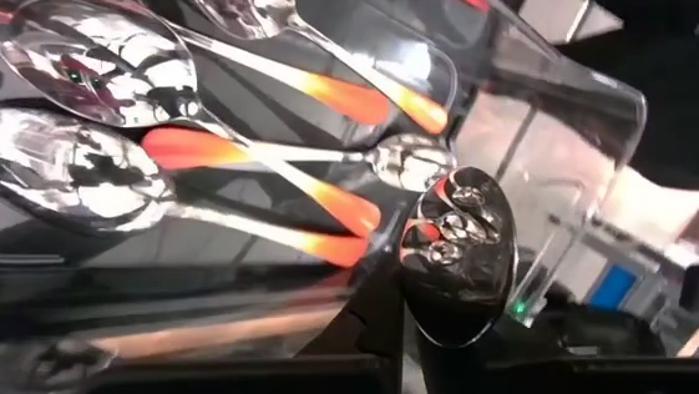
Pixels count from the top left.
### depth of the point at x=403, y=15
about 215 millimeters

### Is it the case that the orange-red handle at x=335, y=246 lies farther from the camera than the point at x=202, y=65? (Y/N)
Y

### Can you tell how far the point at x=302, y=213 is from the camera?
about 241 millimeters

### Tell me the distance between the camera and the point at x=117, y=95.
about 160 millimeters

